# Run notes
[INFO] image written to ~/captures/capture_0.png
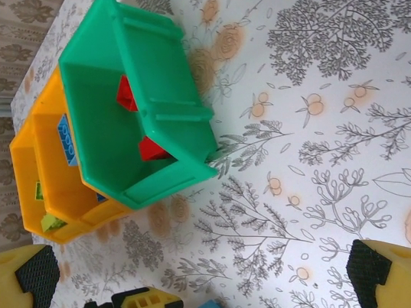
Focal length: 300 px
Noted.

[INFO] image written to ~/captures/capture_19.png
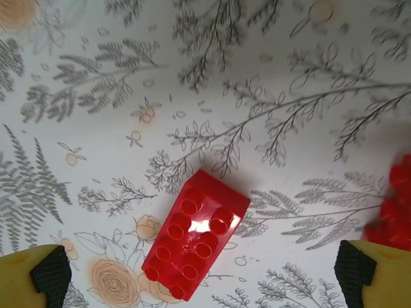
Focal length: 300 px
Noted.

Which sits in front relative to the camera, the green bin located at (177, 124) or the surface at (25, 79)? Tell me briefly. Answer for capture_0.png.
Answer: The green bin located at (177, 124) is closer to the camera.
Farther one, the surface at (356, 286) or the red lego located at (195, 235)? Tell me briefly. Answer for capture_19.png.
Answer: The red lego located at (195, 235) is more distant.
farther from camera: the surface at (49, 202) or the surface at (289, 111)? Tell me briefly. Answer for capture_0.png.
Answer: The surface at (49, 202), it's more distant.
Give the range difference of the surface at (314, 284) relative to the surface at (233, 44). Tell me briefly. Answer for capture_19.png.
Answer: 0.8 inches farther.
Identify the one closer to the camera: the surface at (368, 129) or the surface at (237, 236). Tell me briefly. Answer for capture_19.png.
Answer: I'd say the surface at (368, 129).
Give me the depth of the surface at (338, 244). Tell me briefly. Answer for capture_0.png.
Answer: About 8.2 inches.
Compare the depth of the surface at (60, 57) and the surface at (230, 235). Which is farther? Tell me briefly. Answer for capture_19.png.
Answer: The surface at (60, 57) sits farther back.
